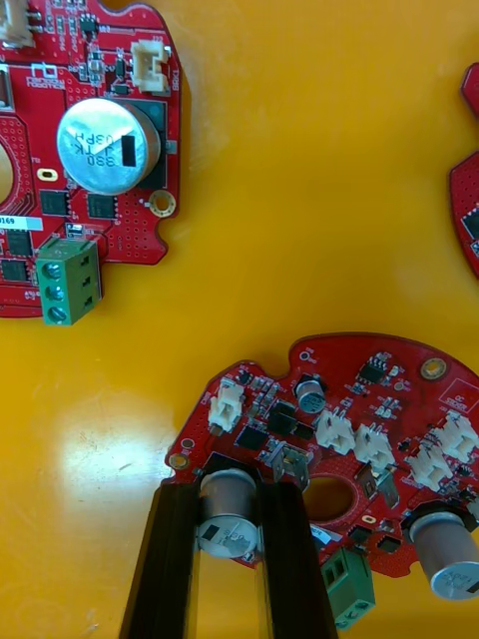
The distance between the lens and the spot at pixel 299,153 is 9 centimetres.
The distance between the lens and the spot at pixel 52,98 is 8 centimetres.
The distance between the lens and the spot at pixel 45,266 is 8 centimetres.
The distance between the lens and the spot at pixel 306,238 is 10 centimetres.
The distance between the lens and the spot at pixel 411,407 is 10 centimetres.
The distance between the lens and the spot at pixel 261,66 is 9 centimetres.
